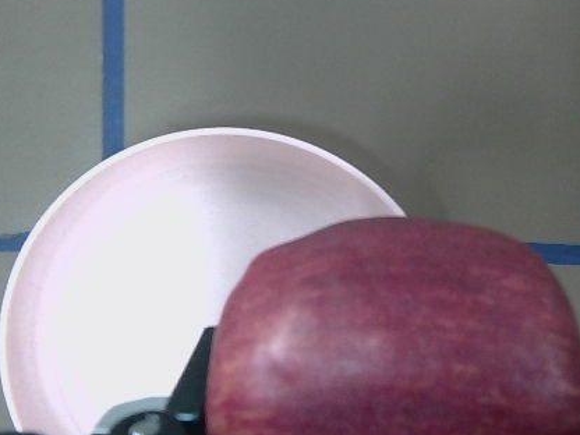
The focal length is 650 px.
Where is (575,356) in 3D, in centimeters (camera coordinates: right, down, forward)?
(4.9, 2.4, 11.0)

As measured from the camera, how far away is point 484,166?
29.2cm

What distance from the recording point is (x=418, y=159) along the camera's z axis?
294 mm

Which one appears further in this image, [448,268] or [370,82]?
[370,82]

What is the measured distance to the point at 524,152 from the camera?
0.949 feet

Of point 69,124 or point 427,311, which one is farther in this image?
point 69,124

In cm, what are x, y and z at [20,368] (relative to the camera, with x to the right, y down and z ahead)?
(-11.9, 6.7, 30.1)

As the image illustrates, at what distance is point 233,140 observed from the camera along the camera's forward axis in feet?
0.899

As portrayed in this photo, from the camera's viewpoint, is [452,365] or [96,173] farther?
[96,173]

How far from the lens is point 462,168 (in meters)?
0.293

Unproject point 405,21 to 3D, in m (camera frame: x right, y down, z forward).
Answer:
(0.051, -0.088, 0.287)

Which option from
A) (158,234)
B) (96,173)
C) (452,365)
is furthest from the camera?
(158,234)

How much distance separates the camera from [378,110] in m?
0.293

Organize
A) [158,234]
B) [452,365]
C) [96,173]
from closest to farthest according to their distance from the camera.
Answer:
[452,365] → [96,173] → [158,234]

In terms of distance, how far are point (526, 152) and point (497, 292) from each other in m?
0.198

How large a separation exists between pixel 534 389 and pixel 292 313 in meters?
0.041

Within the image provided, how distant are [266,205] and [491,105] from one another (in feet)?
0.364

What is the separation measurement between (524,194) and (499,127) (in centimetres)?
3.3

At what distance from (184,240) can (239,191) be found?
3.4 cm

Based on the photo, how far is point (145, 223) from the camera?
0.299 meters

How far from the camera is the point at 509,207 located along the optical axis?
0.962 ft

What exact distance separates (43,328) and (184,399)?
202 millimetres

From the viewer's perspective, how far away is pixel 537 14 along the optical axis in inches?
11.04
